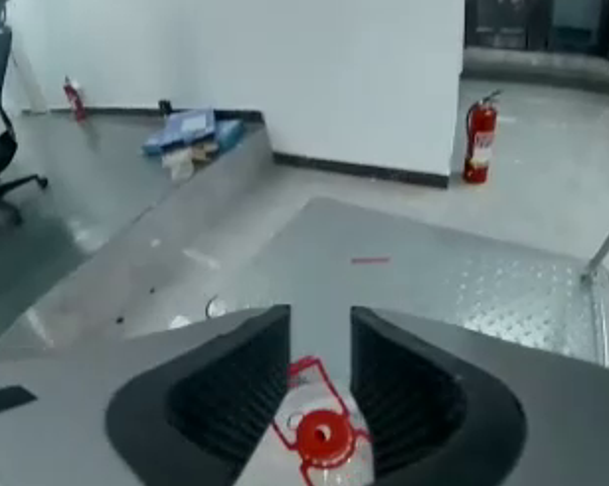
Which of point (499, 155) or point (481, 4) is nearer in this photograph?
point (499, 155)

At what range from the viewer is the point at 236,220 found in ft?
4.774

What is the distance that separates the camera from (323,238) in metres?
1.029

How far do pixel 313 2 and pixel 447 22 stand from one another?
0.598 metres

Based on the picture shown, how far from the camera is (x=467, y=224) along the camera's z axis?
1196mm

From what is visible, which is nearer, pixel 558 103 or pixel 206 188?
pixel 206 188

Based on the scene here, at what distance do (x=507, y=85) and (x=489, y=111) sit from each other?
204.9 cm

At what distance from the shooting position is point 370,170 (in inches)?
59.59

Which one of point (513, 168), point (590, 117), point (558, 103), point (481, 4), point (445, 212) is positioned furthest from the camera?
point (481, 4)

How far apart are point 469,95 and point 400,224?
2.155 m

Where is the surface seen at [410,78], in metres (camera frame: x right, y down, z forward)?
(0.461, -0.699, 1.106)

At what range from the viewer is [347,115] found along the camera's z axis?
1.360 metres

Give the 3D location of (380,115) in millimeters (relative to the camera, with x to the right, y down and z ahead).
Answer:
(360, -591, 1287)

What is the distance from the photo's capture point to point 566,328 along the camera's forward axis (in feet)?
2.040

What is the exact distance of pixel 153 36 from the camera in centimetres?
149.1

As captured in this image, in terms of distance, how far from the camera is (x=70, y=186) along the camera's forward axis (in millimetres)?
1372

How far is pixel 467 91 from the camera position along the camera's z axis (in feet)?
7.734

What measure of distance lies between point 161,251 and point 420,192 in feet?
4.005

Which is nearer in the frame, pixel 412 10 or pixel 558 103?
pixel 412 10

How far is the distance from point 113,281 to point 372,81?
4.468ft

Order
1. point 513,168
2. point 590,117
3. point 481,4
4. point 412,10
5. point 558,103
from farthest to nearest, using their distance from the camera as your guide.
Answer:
point 481,4, point 558,103, point 590,117, point 513,168, point 412,10

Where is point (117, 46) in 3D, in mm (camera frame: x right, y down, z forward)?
(-1408, -1334, 1678)

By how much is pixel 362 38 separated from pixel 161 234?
3.950 ft
